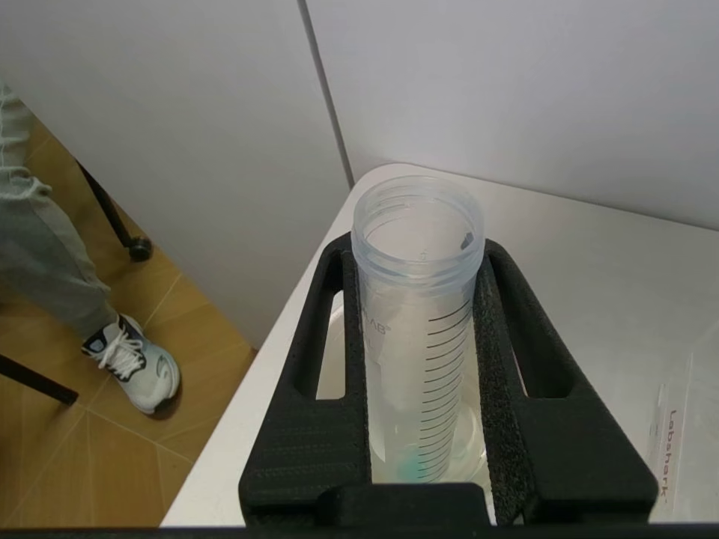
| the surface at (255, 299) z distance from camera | 33.2 inches. |
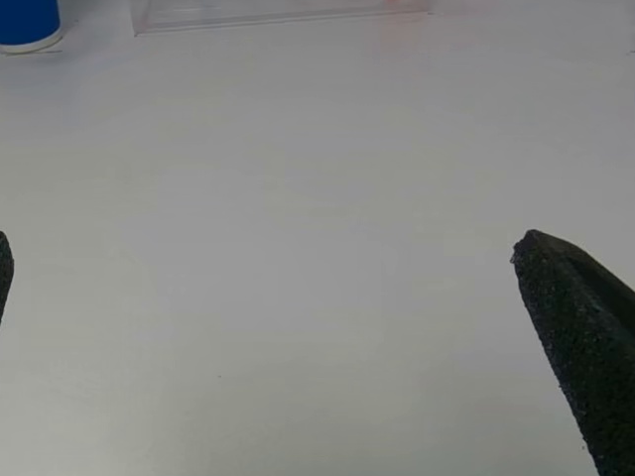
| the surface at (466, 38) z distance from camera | 20.1 inches. |
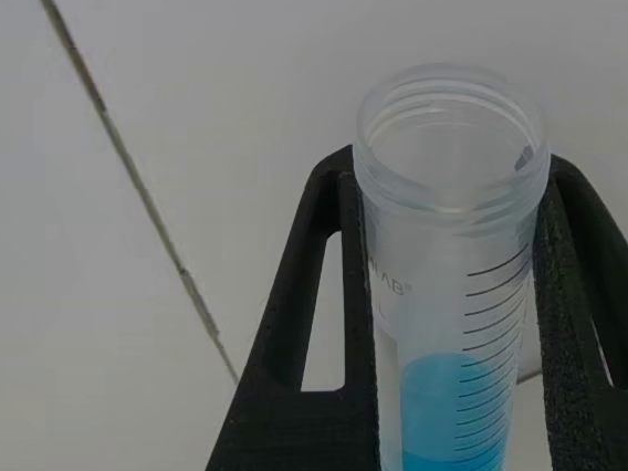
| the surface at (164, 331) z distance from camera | 15.0 inches. |
